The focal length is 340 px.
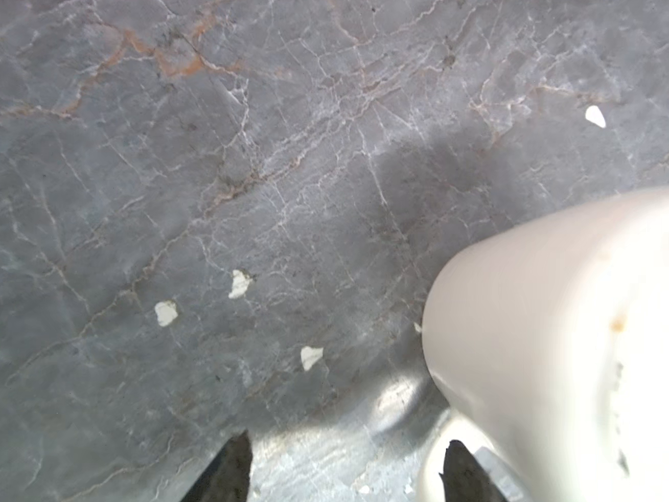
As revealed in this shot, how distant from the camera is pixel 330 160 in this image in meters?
0.15

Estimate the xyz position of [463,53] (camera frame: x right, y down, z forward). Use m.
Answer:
(0.061, -0.087, 0.161)

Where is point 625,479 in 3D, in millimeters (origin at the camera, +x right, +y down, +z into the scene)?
(58, 43, 65)

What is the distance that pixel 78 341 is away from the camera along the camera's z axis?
13.2 cm

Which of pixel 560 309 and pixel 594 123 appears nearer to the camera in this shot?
pixel 560 309

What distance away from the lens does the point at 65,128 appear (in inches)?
5.31

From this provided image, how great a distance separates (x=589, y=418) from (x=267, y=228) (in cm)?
11.8

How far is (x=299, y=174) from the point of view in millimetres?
147

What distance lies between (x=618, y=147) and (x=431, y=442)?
0.17m

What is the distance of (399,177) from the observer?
0.15 metres

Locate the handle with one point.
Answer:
(428, 487)

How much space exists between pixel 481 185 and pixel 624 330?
0.340ft

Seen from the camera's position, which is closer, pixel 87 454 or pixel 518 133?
pixel 87 454

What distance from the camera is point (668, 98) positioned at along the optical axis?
0.18 metres

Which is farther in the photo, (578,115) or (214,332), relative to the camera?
(578,115)

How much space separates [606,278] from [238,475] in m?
0.10

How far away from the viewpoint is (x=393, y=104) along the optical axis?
0.508 ft

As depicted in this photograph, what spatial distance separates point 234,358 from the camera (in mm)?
140
